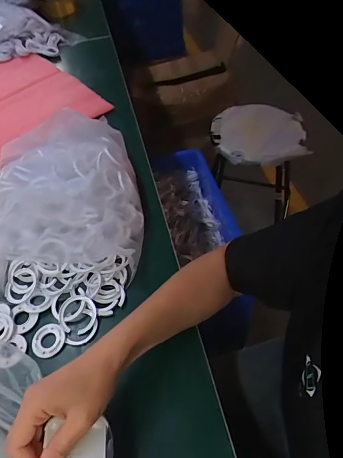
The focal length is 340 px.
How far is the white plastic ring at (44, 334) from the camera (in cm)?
46.6
